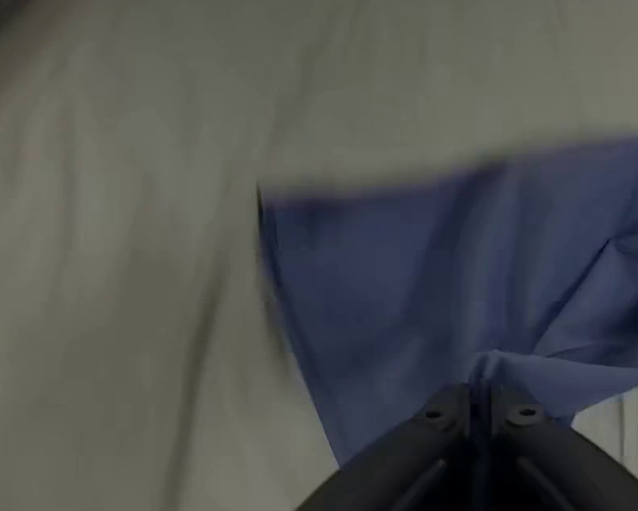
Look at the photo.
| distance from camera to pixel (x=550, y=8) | 0.513 m |
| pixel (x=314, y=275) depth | 0.288 m |
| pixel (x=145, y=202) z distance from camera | 0.334 m |
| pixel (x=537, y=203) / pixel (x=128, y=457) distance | 0.303 m |
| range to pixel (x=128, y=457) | 0.232 m |
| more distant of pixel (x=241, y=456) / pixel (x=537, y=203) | pixel (x=537, y=203) |
